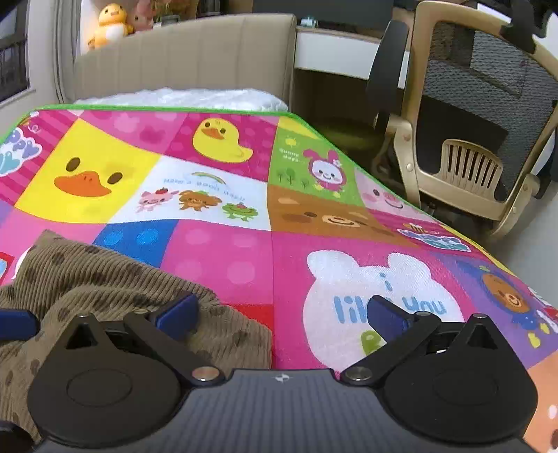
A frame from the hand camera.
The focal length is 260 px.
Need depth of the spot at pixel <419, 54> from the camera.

44.2 centimetres.

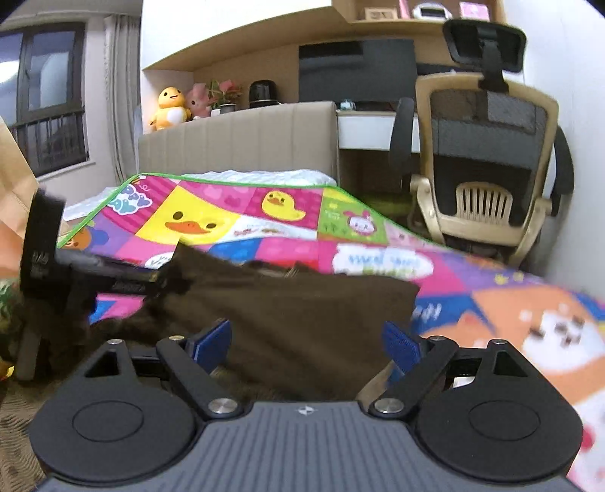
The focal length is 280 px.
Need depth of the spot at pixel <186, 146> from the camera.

149.2 centimetres.

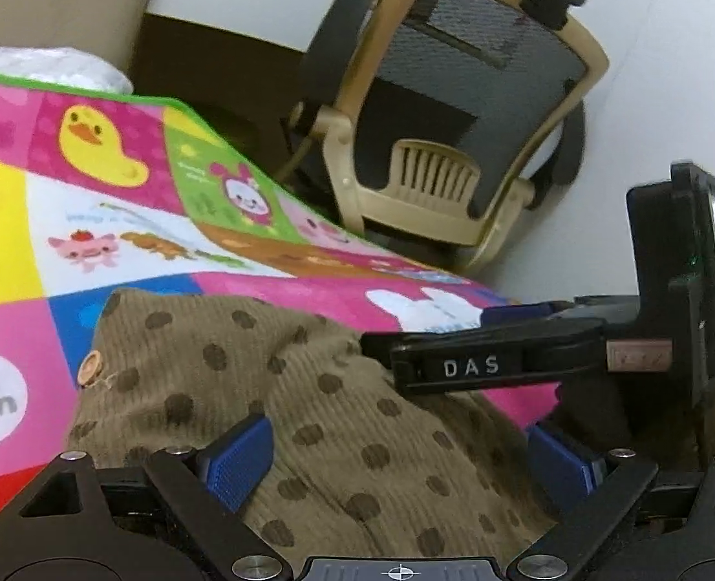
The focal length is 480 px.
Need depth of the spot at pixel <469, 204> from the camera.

96.3 centimetres.

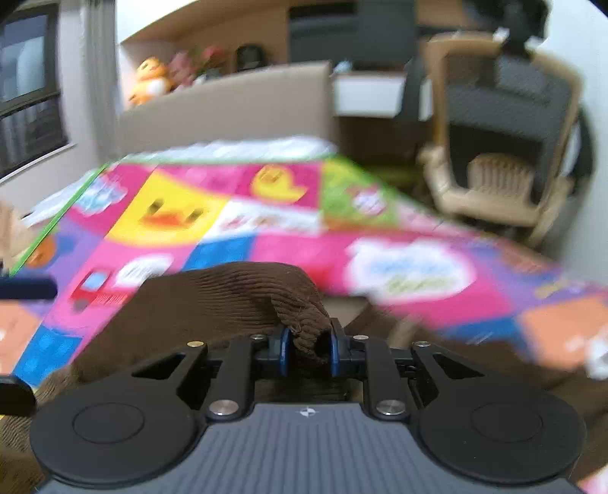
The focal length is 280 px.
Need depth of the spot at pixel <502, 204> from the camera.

65.0 centimetres.

